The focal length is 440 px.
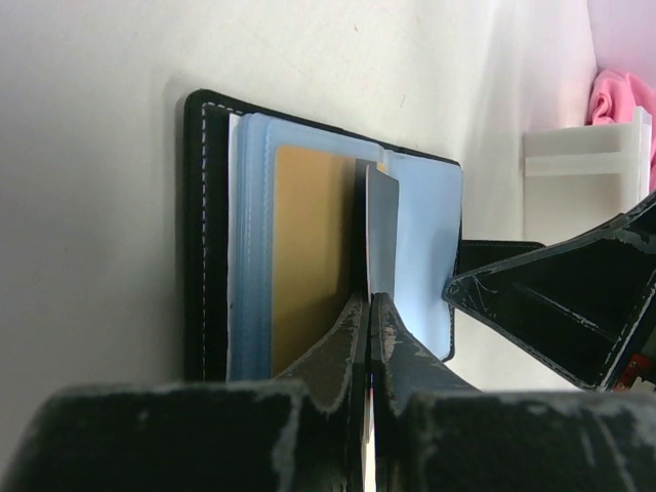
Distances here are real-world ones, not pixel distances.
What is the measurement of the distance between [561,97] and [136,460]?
479mm

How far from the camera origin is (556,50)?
390mm

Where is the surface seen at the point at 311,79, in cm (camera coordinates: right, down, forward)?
(-0.5, -5.3, 14.3)

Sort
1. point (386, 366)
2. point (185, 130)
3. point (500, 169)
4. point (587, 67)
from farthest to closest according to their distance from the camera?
point (587, 67), point (500, 169), point (185, 130), point (386, 366)

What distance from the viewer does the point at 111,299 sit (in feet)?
0.325

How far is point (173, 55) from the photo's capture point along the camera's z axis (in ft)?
0.352

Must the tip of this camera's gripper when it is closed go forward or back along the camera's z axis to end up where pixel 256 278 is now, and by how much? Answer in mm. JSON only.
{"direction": "back", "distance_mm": 33}

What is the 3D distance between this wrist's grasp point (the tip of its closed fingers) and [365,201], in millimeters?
34

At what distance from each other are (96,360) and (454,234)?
16.1 centimetres

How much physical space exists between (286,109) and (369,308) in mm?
64

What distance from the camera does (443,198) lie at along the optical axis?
201mm

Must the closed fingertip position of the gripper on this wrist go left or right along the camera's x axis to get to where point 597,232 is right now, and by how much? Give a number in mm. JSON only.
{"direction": "right", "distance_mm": 93}

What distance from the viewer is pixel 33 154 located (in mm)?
87

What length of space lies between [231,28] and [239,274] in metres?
0.065

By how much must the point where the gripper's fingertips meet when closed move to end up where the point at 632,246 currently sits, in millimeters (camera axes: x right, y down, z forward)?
(102, -19, 8)

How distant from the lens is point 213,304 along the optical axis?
108mm

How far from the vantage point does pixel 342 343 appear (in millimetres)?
98

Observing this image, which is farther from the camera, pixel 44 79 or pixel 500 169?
pixel 500 169

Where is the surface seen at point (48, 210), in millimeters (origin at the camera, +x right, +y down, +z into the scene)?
(-53, -7, 89)

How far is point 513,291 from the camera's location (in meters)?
0.188

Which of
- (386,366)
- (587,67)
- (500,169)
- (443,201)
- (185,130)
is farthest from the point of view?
(587,67)

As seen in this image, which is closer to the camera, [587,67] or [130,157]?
[130,157]

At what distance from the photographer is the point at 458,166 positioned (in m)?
0.212

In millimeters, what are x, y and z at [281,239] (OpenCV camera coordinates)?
(-12, -2, 121)

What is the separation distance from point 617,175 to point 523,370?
0.563 feet

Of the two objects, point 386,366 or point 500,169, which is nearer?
point 386,366

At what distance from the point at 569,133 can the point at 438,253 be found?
17.4 centimetres
